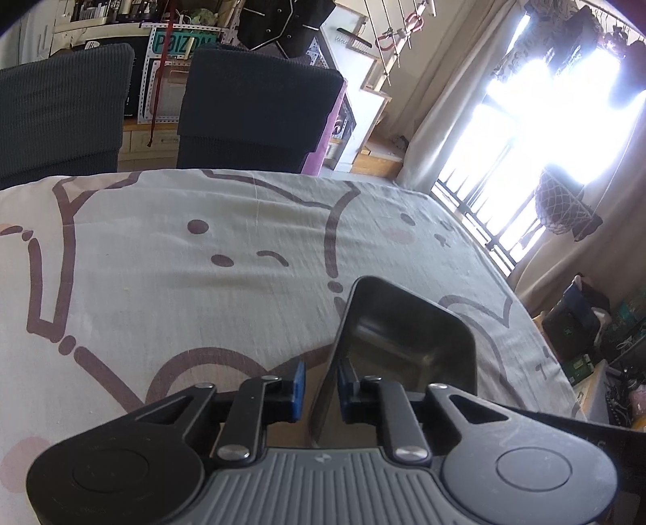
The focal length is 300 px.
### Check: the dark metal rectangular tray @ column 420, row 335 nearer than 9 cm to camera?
Nope

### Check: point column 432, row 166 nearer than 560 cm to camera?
Yep

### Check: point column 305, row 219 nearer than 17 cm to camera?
Nope

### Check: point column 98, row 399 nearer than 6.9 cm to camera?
Nope

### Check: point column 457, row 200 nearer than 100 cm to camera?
Nope

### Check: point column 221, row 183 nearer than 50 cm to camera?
Yep

